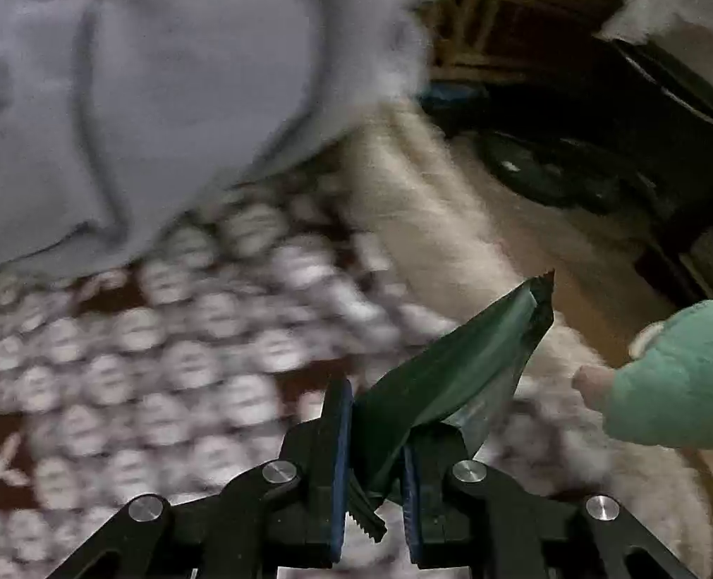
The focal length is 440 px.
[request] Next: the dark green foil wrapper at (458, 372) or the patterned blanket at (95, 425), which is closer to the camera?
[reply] The dark green foil wrapper.
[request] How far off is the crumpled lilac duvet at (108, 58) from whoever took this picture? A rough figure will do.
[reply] Approx. 16cm.
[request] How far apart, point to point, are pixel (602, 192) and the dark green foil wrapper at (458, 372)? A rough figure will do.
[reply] Approx. 130cm.
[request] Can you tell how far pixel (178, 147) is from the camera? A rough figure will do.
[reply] Approx. 20cm.
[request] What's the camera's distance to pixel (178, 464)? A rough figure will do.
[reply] Approx. 18cm.
